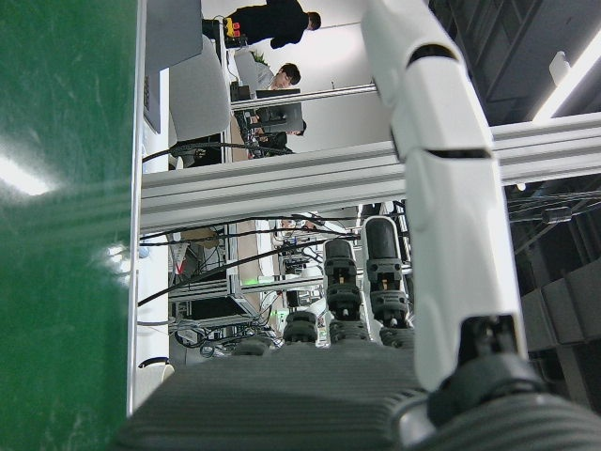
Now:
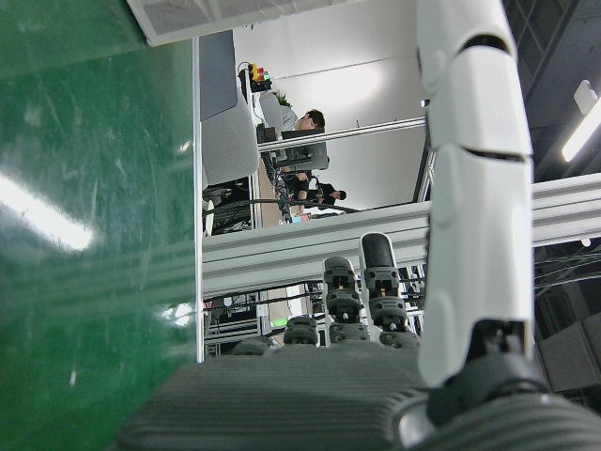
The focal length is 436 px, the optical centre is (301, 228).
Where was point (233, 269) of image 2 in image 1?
[182, 204]
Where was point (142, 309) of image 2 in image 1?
[63, 208]
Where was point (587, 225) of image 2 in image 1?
[523, 169]
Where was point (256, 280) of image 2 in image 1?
[205, 215]
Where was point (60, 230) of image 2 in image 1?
out of view
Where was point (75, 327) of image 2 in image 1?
out of view
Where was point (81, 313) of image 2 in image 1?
out of view
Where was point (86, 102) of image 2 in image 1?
out of view
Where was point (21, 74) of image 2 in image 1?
out of view
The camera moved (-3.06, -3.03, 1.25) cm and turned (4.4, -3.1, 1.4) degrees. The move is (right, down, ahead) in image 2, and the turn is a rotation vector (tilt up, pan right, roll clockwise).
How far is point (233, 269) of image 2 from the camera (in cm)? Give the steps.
In image 1: (182, 204)
Lens distortion: small
With the camera's turn undone = (182, 204) rotated by (-4.4, 3.1, -1.4) degrees = (207, 240)
Disparity in y = 240 - 269 = -29 px
Pixels from centre = 240 - 228 = 12 px
Depth = (focal length · move down - pixels from centre · move ahead) / disparity = (436 · (-3.03) - 12 · 1.25) / (-29) = (-1321.08 - 15) / (-29) = -1336.08 / (-29) = 46.1 cm
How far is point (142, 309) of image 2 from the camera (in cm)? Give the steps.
In image 1: (63, 208)
Lens distortion: small
With the camera's turn undone = (63, 208) rotated by (-4.4, 3.1, -1.4) degrees = (93, 247)
Disparity in y = 247 - 309 = -62 px
Pixels from centre = 247 - 228 = 19 px
Depth = (focal length · move down - pixels from centre · move ahead) / disparity = (436 · (-3.03) - 19 · 1.25) / (-62) = (-1321.08 - 23.75) / (-62) = -1344.83 / (-62) = 21.7 cm
